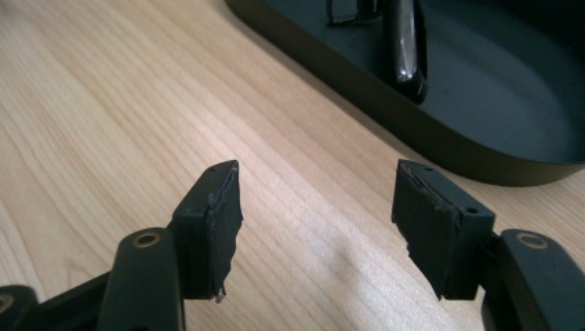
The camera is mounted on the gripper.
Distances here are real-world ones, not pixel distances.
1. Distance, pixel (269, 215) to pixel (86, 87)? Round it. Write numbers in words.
Fourteen centimetres.
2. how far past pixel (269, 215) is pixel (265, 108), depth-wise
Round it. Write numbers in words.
Three centimetres.
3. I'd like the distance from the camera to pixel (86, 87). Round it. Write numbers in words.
Nineteen centimetres.
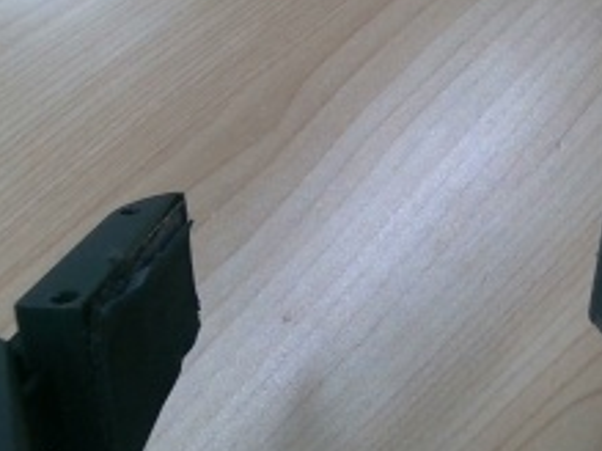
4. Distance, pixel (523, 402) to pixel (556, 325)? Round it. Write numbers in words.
Two centimetres.
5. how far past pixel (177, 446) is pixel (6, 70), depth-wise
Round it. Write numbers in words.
Six centimetres.
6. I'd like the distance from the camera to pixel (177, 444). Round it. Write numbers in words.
Sixteen centimetres.
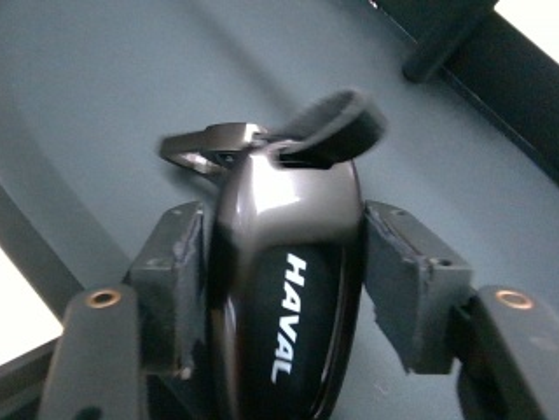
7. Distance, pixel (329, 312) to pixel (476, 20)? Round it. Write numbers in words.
Nine centimetres.
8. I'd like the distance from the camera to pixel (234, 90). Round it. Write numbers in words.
Fourteen centimetres.
